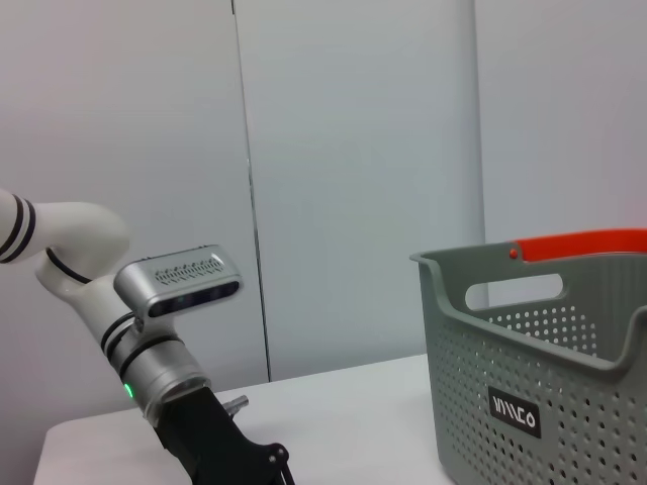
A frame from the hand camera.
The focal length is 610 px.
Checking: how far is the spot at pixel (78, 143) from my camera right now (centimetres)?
approx. 80.9 cm
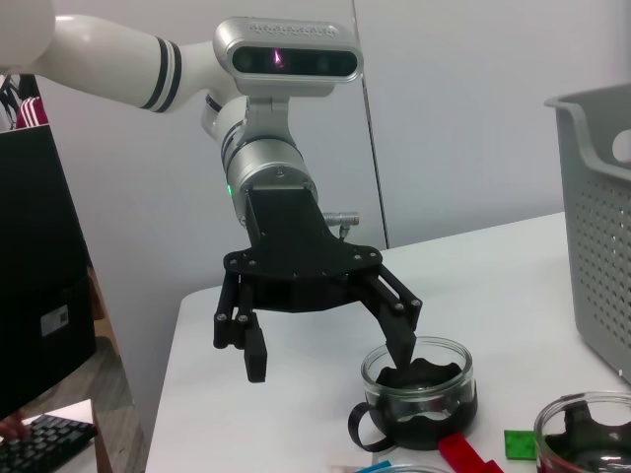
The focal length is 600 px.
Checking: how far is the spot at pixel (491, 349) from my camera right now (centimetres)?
approx. 51.4 cm
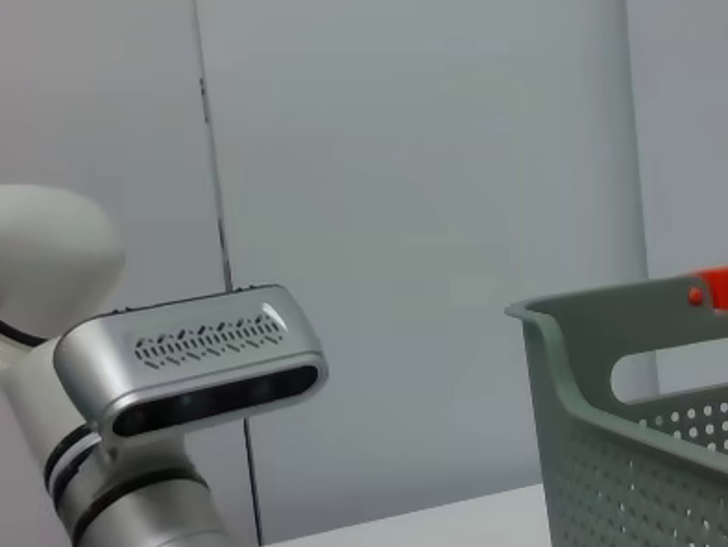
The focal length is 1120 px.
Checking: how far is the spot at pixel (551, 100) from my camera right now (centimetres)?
approx. 92.4 cm
